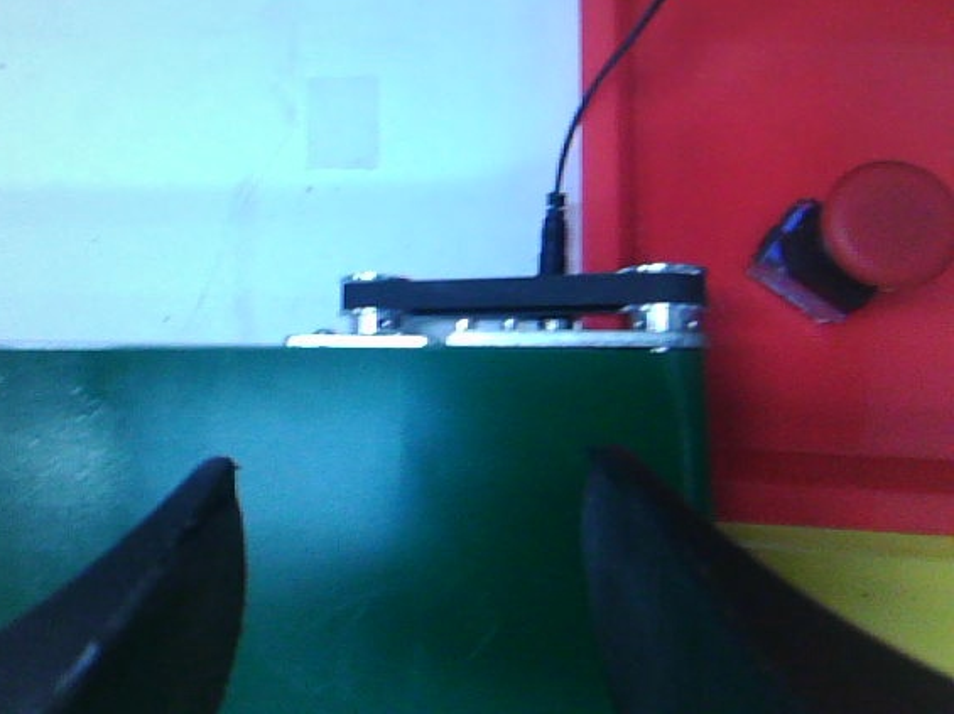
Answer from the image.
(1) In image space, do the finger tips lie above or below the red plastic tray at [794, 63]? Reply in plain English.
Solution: In the image, the finger tips are below the red plastic tray at [794, 63].
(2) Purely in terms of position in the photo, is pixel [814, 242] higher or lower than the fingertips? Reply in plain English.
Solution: In the photo, pixel [814, 242] appears higher than the fingertips.
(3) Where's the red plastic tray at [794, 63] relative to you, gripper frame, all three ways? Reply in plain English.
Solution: 14.6 centimetres right, 3.9 centimetres up and 24.1 centimetres forward from the fingertips.
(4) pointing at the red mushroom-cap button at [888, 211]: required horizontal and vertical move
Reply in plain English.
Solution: 13.3 centimetres right and 0.7 centimetres up in the end effector's frame.
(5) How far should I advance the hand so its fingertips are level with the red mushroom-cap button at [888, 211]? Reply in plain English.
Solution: 13.6 centimetres in the pointing direction.
